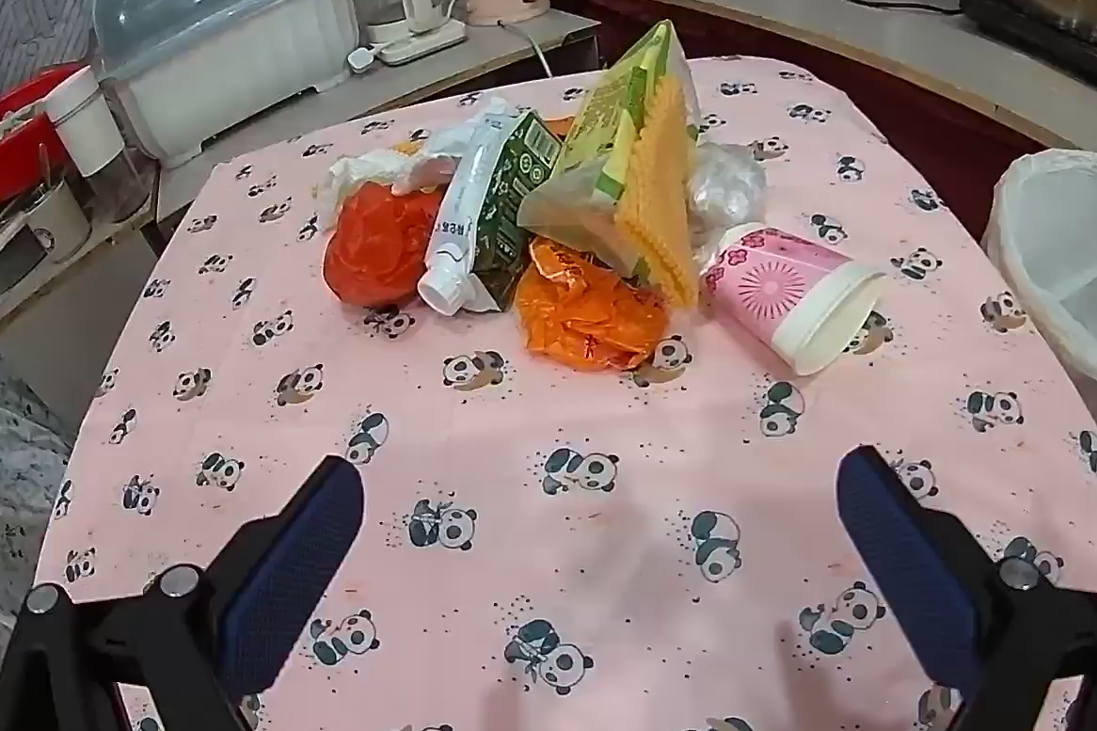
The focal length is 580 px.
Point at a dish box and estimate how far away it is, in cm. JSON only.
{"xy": [228, 13], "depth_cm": 59.2}
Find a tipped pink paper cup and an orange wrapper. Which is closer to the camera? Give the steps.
Tipped pink paper cup: at (793, 293), depth ~ 27.7 cm
Orange wrapper: at (589, 314), depth ~ 31.2 cm
Depths: 27.7 < 31.2
Closer to the camera: tipped pink paper cup
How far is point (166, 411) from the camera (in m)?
0.317
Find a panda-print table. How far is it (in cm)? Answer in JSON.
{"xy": [595, 520], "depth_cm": 24.6}
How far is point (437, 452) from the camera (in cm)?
28.1
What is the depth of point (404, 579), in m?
0.232
